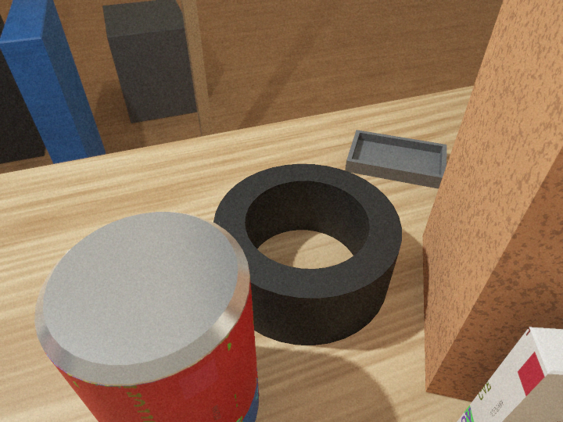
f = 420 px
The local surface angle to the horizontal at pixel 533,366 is 90°.
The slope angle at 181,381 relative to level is 90°.
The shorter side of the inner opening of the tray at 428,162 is 4.3 centimetres.
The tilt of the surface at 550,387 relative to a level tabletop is 90°.
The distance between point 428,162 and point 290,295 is 21.8 centimetres.
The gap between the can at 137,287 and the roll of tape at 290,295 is 1.7 centimetres.
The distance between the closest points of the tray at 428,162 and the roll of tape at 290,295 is 6.0 centimetres.
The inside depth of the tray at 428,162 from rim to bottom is 0.8 centimetres.
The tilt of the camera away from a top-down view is 47°.
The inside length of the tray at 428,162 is 7.5 centimetres.
